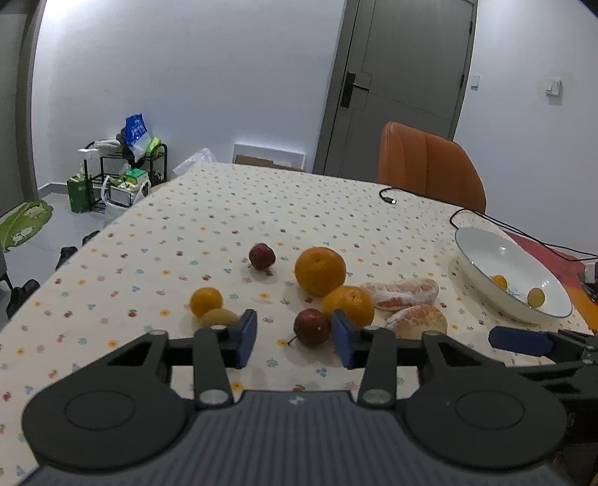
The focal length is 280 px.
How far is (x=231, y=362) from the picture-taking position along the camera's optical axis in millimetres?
95

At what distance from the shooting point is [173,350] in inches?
3.49

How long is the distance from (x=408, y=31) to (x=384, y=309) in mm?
1833

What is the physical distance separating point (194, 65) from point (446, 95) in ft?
5.316

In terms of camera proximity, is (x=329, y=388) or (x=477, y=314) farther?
(x=477, y=314)

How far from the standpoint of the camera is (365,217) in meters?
0.408

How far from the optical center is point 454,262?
1.098 feet

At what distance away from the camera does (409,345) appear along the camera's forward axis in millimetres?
94

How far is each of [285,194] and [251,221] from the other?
0.119m

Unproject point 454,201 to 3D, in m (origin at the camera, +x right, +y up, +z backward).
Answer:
(0.496, 0.153, -0.769)

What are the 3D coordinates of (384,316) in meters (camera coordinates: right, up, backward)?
(0.075, -0.057, -0.226)

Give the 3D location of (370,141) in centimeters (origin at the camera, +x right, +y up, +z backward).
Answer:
(46.2, 68.0, -161.2)

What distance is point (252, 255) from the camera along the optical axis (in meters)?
0.246

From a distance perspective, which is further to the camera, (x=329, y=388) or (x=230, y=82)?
(x=230, y=82)

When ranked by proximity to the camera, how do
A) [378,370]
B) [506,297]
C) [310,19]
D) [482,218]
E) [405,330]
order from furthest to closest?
[310,19], [482,218], [506,297], [405,330], [378,370]

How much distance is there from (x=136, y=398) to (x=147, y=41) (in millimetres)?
2097

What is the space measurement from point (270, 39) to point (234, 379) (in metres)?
1.771

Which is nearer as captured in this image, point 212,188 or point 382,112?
point 212,188

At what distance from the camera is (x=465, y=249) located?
328 mm

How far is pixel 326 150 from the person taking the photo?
1655mm

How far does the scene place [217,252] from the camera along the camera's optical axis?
267 millimetres

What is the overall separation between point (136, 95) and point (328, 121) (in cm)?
131.7

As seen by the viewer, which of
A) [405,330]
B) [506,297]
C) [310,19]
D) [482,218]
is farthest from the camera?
[310,19]
